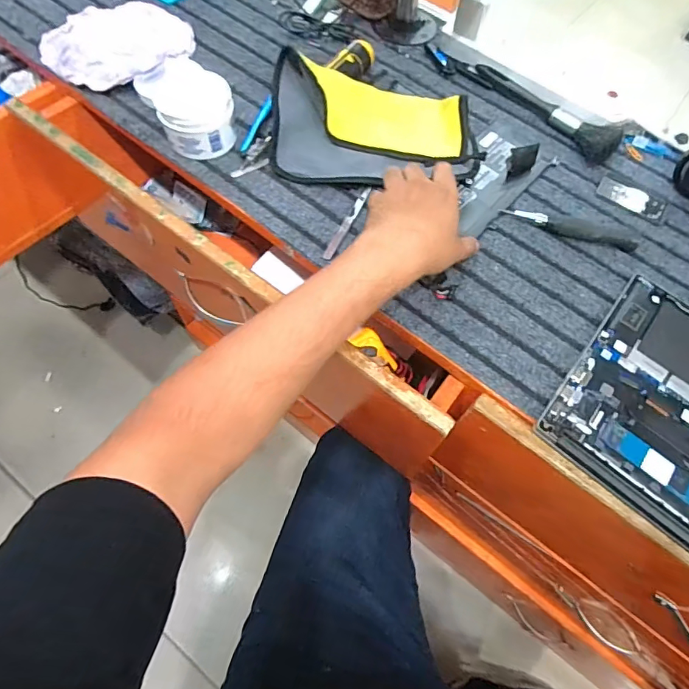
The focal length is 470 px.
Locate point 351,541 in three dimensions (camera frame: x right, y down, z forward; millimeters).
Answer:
(10, 236, 572)

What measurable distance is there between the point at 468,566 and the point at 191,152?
1009mm

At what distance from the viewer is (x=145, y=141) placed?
1.731ft

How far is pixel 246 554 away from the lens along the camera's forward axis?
1037 millimetres

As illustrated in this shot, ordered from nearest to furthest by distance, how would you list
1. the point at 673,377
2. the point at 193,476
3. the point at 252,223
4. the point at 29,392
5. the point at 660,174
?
the point at 193,476 < the point at 673,377 < the point at 252,223 < the point at 660,174 < the point at 29,392

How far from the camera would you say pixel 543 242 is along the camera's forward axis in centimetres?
48.4

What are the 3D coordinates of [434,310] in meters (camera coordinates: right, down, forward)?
(0.087, -0.034, 0.438)

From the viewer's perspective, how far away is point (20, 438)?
1.24m

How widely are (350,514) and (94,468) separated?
1.195 feet

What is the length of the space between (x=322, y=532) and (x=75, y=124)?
0.60m

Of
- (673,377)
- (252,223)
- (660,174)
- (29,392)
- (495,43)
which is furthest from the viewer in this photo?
(495,43)

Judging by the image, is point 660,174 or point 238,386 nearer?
point 238,386

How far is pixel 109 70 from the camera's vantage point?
55.1cm

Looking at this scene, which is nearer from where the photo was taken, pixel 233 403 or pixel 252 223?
pixel 233 403

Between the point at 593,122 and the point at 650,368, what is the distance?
1.082 ft

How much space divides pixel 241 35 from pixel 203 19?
0.06 m

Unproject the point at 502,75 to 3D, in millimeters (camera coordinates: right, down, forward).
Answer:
(206, -350, 576)

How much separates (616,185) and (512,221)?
0.492 ft

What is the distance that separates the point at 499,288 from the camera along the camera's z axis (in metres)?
0.45

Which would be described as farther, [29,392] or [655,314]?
[29,392]

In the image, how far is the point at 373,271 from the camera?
0.34 m

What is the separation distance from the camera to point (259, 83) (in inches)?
22.66

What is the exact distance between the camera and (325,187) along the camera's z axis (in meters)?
0.50
